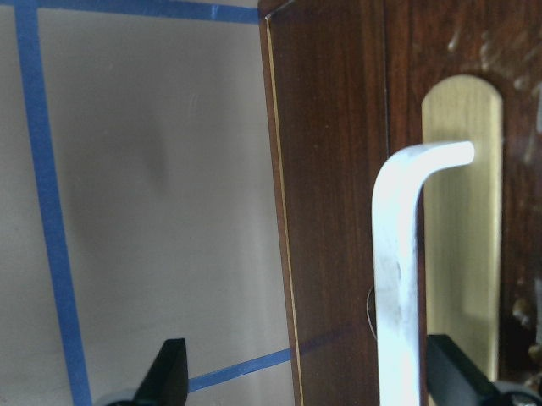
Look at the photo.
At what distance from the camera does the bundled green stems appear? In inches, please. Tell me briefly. I can't find the bundled green stems in this picture.
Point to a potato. I don't see the potato anywhere in the frame.
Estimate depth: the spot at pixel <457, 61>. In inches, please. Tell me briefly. Roughly 5.1in from the viewpoint.
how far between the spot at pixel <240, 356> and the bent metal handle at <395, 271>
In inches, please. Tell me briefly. 7.4in
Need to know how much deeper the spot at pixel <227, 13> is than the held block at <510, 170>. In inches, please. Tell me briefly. I can't find the held block in this picture.
